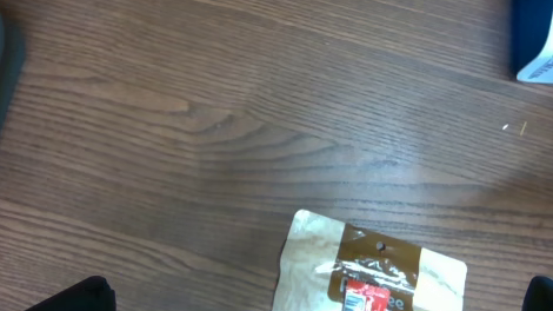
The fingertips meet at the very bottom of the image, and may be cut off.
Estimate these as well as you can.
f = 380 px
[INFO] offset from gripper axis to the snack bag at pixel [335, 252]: right: 1.9 cm and down: 13.3 cm
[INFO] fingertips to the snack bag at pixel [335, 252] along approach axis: 18.3 cm
